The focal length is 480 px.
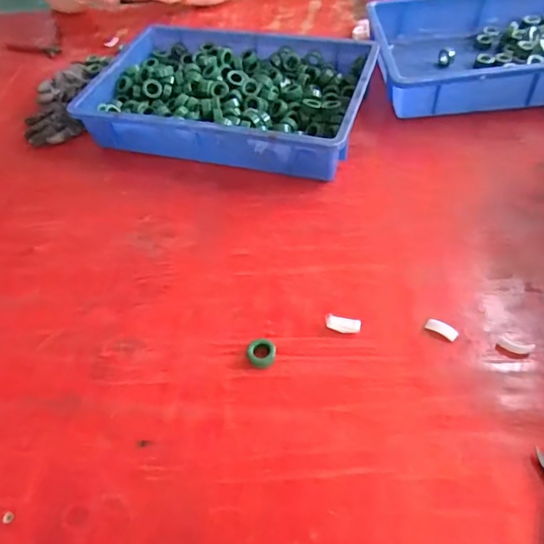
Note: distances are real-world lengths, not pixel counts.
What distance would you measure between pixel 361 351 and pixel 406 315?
0.234 feet

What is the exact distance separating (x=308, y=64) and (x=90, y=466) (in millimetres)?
699

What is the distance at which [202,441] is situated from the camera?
0.48 meters

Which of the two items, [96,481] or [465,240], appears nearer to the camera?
[96,481]

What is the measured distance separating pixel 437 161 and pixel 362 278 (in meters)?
0.28

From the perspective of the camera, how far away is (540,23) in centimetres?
88.1

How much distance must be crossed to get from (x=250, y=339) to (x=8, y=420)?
0.27 meters

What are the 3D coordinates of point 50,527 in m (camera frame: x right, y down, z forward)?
(-0.203, 0.234, 0.443)

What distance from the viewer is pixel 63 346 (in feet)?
1.83

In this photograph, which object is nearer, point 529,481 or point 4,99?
point 529,481

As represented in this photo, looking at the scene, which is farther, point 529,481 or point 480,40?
point 480,40

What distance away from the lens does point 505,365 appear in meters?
0.50

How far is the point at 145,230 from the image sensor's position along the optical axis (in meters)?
0.69

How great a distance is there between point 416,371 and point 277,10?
36.30 inches

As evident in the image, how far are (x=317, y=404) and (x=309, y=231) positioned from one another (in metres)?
0.26

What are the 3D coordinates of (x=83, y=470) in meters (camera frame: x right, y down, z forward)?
(-0.185, 0.194, 0.474)

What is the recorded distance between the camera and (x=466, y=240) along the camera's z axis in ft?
2.00

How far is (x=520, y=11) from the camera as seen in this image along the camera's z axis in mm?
904

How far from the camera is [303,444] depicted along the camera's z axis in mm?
470

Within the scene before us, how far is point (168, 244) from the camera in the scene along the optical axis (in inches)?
26.23

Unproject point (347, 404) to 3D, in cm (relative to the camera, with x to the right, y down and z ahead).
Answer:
(7.7, 13.5, 49.2)

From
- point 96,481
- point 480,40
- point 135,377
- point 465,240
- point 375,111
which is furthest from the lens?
point 480,40

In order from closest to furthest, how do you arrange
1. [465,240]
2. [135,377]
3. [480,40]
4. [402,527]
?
[402,527] < [135,377] < [465,240] < [480,40]
